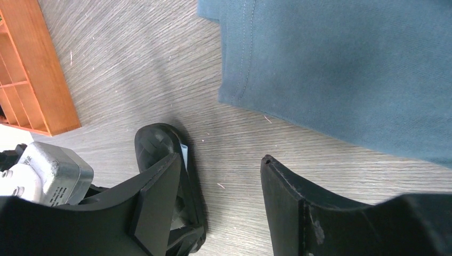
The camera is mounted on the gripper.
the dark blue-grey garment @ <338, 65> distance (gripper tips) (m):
0.091
